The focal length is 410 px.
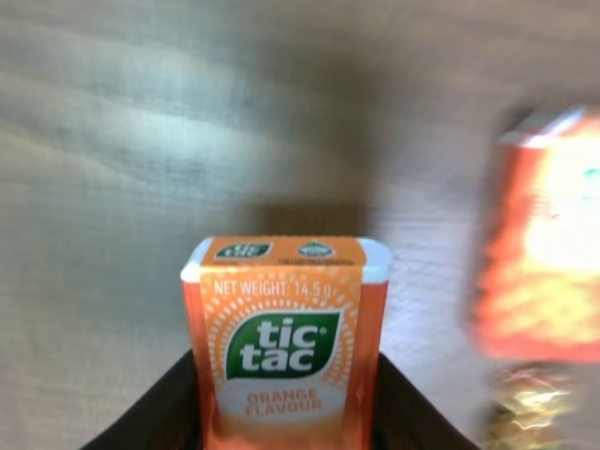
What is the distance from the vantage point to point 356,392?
79 millimetres

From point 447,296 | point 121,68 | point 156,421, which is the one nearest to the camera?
point 156,421

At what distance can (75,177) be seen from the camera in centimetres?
11.1

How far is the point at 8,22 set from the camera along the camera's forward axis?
0.327 feet

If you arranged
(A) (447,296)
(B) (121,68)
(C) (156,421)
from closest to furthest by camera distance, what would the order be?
(C) (156,421)
(B) (121,68)
(A) (447,296)

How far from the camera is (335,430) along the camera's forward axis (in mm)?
80

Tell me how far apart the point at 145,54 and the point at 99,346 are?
0.09 meters

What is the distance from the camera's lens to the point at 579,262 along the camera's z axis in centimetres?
11.8

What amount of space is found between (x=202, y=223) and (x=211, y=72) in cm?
4.1

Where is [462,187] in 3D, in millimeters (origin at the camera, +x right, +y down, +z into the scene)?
(45, -10, 117)

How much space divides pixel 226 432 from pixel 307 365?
2.2cm

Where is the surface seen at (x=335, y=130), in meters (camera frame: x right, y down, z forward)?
(0.009, -0.025, 0.111)

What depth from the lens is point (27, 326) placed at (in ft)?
0.41

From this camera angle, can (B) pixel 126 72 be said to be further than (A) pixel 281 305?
Yes

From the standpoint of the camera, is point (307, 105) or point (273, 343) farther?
point (307, 105)

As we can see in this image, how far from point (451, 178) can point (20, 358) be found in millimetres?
144

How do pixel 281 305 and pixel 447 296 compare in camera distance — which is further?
pixel 447 296

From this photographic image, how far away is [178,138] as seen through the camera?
0.11 metres

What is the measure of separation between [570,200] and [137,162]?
0.387ft

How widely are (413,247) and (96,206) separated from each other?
92mm

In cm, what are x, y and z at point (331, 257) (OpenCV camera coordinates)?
(0.6, 0.6, 7.5)

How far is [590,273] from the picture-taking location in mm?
119

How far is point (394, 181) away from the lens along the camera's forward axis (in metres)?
0.12
